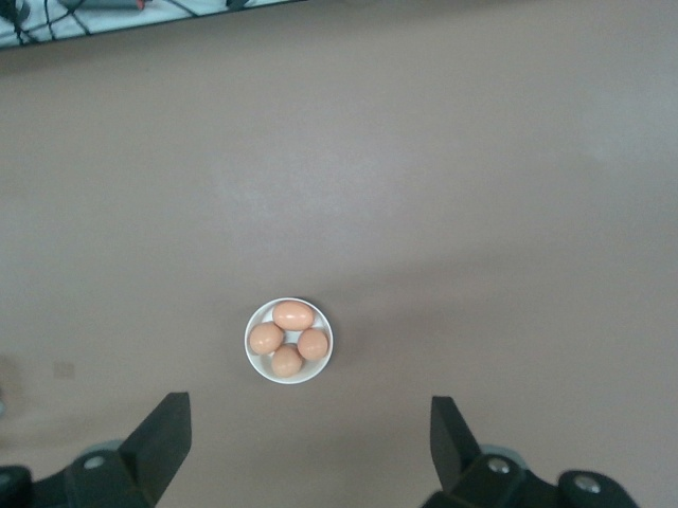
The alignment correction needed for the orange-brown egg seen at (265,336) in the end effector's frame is 0.088 m to the left and 0.093 m down.
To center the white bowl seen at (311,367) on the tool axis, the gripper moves 0.026 m to the left and 0.140 m down.
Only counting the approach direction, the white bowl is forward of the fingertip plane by 0.387 m.
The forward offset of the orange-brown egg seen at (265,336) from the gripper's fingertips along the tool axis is 0.381 m.
